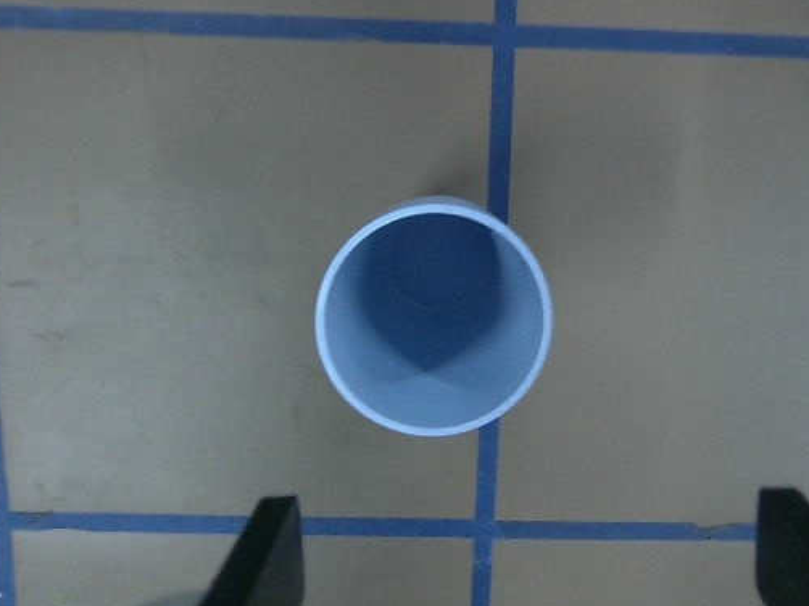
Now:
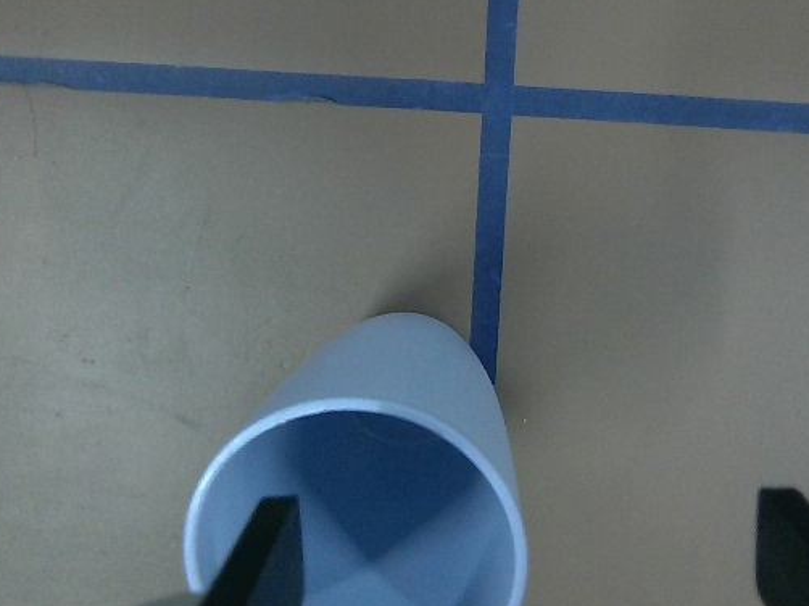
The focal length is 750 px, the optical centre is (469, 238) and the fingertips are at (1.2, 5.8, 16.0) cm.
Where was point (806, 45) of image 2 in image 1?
out of view
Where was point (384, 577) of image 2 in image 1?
[437, 377]
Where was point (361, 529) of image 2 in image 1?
[414, 354]
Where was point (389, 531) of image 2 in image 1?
[434, 355]
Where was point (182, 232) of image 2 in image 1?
[261, 147]
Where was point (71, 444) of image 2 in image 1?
[168, 325]
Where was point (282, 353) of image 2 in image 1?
[341, 241]
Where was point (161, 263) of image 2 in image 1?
[244, 172]
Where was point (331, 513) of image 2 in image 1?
[391, 345]
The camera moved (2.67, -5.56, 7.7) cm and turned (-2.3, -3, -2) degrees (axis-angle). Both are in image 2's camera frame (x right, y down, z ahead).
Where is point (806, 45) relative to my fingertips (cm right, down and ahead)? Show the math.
In image 1: out of view, so can't triangulate
Estimated depth ≈ 24.3 cm
Right of the camera = (x - centre x) * depth / focal length = (806 - 469) * 24.3 / 750 = 10.9 cm
Down from the camera = (y - centre y) * depth / focal length = (45 - 238) * 24.3 / 750 = -6.3 cm
From the fingertips = (right, down, depth) - fingertips = (10.9, -6.3, 24.3) - (1.2, 5.8, 16.0) = (9.7, -12.1, 8.3) cm
Between the fingers? no
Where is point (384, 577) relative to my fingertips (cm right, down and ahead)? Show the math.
In image 1: (437, 377)
Lens distortion: small
With the camera's turn undone = (437, 377) rotated by (2.3, 3, 2) degrees = (472, 345)
Shift in y = 345 - 577 = -232 px
Pixels from centre = 345 - 238 = 107 px
Depth = (focal length * move down - pixels from centre * move ahead) / shift = (750 * (-5.56) - 107 * 7.7) / (-232) = (-4170 - 823.9) / (-232) = -4993.9 / (-232) = 21.5 cm
Right of the camera = (x - centre x) * depth / focal length = (384 - 469) * 21.5 / 750 = -2.4 cm
Down from the camera = (y - centre y) * depth / focal length = (577 - 238) * 21.5 / 750 = 9.7 cm
From the fingertips = (right, down, depth) - fingertips = (-2.4, 9.7, 21.5) - (1.2, 5.8, 16.0) = (-3.6, 3.9, 5.5) cm
Between the fingers? no
